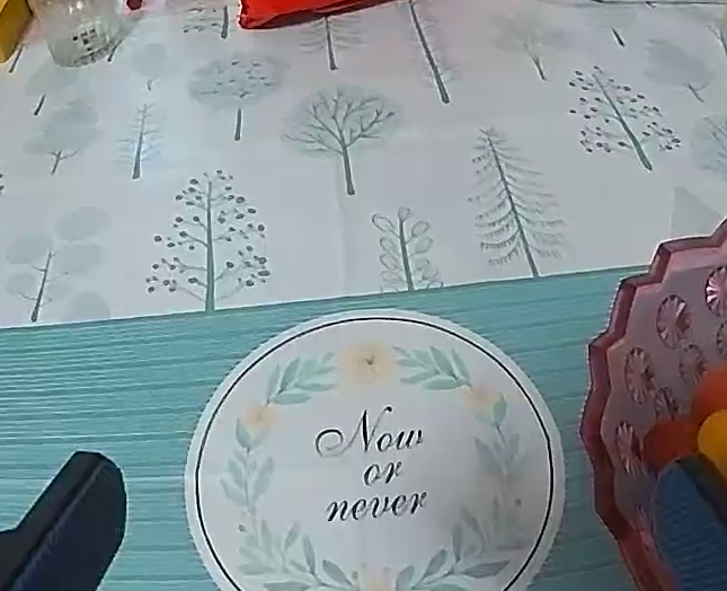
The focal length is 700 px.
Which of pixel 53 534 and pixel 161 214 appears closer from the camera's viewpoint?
pixel 53 534

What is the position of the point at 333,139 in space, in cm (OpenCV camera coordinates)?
(-2.3, -11.8, 51.5)

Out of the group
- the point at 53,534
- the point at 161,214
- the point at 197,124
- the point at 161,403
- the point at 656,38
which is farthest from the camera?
the point at 656,38

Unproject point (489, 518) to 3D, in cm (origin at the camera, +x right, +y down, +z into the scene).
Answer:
(6.4, 11.5, 34.0)

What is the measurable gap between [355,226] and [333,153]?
7.5 cm

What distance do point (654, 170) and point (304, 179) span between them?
10.18 inches

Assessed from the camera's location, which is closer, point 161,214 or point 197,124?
point 161,214

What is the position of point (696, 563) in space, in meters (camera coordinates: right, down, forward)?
(0.051, 0.041, 0.092)

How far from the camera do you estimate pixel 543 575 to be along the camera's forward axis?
319 millimetres

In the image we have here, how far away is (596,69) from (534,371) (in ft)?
1.010

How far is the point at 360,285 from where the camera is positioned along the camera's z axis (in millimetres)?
433

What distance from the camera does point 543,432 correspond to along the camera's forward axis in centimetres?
36.6

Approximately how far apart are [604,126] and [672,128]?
5.8cm

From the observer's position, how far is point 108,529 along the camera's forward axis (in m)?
0.105

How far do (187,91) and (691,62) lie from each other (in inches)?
17.84

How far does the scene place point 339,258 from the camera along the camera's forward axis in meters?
0.446

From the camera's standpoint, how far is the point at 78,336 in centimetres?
42.2

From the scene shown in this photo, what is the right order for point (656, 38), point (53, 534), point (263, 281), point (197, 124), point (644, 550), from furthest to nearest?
1. point (656, 38)
2. point (197, 124)
3. point (263, 281)
4. point (644, 550)
5. point (53, 534)

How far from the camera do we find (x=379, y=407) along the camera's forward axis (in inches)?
15.04

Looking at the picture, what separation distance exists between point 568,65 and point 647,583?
0.445 metres

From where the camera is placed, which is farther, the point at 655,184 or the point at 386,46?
the point at 386,46

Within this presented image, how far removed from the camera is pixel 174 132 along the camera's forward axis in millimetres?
535

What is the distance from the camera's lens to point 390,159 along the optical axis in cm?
49.9
